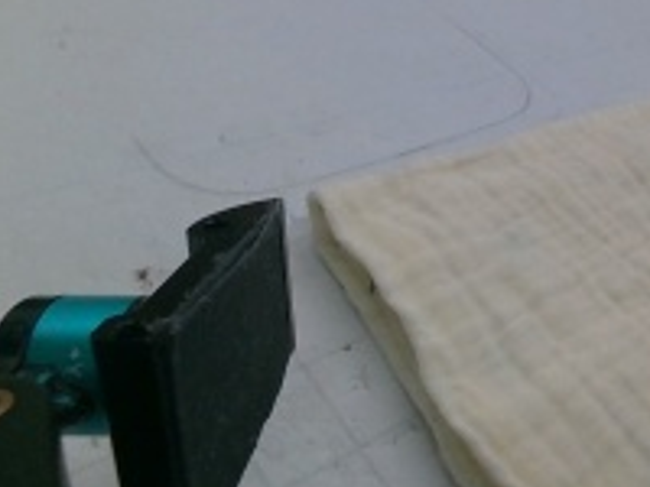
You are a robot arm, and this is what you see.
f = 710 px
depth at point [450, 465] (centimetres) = 15.1
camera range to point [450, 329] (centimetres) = 17.7
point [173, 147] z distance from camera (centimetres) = 22.0
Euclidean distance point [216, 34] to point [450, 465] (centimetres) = 18.6
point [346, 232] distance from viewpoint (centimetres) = 18.8
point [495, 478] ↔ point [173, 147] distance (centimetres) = 13.4
